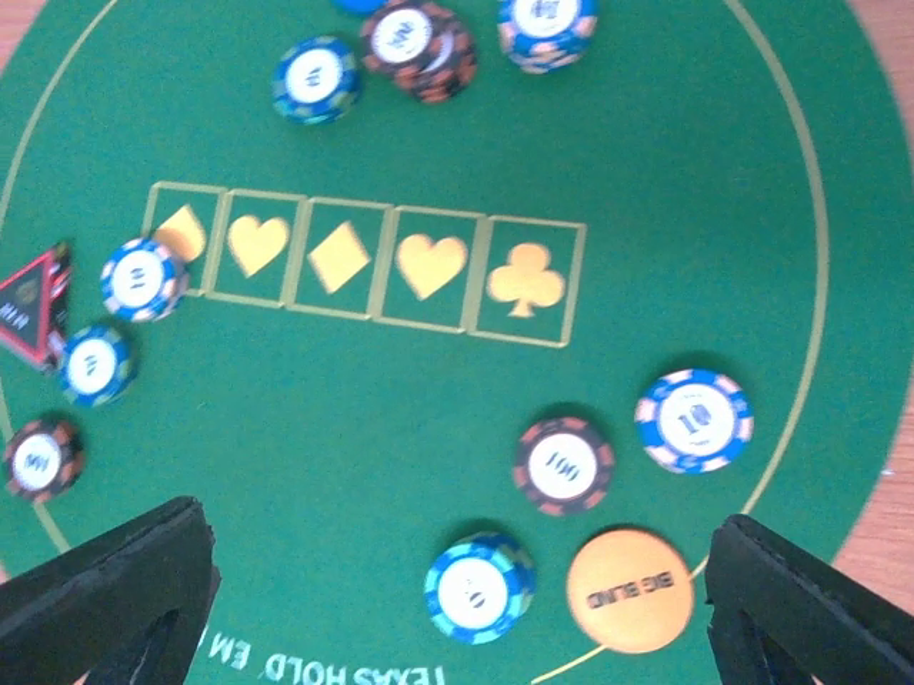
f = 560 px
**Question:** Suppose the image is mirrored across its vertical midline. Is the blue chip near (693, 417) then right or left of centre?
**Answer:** Left.

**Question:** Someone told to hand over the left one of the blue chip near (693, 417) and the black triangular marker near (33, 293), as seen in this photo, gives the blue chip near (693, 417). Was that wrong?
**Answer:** Yes.

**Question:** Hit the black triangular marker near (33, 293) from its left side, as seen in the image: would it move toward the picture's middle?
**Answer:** Yes.

